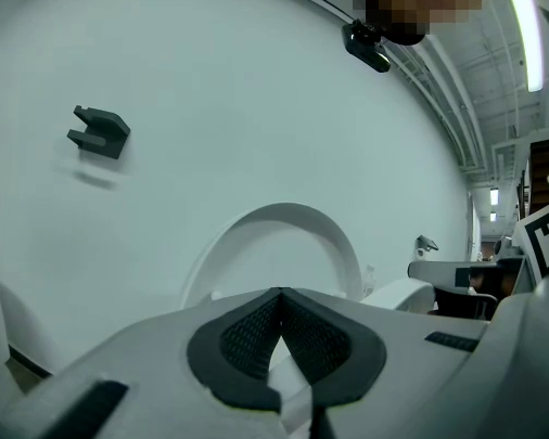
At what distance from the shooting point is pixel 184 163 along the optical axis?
0.425m

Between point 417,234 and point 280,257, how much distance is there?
1.151 meters

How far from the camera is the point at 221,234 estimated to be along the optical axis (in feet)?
0.664

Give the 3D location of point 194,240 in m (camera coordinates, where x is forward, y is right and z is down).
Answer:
(0.438, -0.224, 0.060)

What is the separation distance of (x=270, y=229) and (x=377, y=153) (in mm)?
810

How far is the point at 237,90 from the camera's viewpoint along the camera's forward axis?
0.473 meters

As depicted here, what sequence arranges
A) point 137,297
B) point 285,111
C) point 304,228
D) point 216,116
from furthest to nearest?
point 285,111 → point 216,116 → point 137,297 → point 304,228

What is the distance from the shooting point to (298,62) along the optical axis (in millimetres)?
572

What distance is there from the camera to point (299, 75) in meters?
0.572

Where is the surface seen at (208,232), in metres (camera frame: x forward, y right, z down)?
(0.452, -0.187, 0.039)

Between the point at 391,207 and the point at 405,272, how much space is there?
448 mm

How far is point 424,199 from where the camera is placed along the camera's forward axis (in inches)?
38.53

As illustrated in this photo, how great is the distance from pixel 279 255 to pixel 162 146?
0.445 meters

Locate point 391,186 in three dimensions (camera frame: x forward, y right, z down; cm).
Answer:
(78.4, 64.8, -17.3)

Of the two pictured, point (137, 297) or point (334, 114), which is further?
point (334, 114)

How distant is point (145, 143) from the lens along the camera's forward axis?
0.378m

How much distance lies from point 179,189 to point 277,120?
403mm

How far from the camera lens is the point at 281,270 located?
27.7cm

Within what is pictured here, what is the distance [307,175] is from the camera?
0.576 meters

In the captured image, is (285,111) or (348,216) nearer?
(285,111)

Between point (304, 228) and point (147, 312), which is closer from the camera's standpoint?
point (304, 228)

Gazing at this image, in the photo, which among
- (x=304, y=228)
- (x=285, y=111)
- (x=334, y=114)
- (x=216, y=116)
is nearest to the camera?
(x=304, y=228)

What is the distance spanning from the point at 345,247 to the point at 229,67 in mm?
713
